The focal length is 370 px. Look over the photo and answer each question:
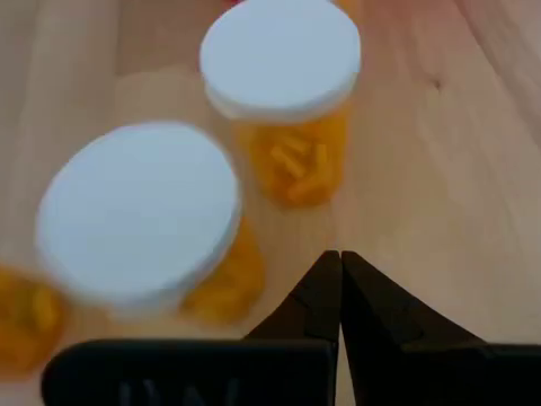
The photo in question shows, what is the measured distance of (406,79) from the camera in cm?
18.0

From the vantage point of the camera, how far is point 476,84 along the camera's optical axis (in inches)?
6.82

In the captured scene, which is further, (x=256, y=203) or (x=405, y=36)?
(x=405, y=36)

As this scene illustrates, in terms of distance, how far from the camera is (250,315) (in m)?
0.14

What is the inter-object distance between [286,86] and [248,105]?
12 millimetres

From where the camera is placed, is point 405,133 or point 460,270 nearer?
point 460,270

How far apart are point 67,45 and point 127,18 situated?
38 mm

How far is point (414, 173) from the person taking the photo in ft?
0.51

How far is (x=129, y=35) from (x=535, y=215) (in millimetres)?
233

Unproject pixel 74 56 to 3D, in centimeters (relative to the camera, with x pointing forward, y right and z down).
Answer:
(21.9, -11.1, -8.3)

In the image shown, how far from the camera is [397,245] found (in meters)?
0.14

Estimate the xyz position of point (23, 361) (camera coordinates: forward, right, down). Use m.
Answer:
(0.137, -0.087, 0.056)

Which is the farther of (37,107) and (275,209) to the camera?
(37,107)

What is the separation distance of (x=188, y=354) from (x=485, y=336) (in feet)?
0.41

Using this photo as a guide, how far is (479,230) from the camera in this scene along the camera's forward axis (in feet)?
0.46

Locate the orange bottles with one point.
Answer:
(140,220)

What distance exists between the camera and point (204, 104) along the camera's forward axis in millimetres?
190

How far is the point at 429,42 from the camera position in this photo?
19.0cm
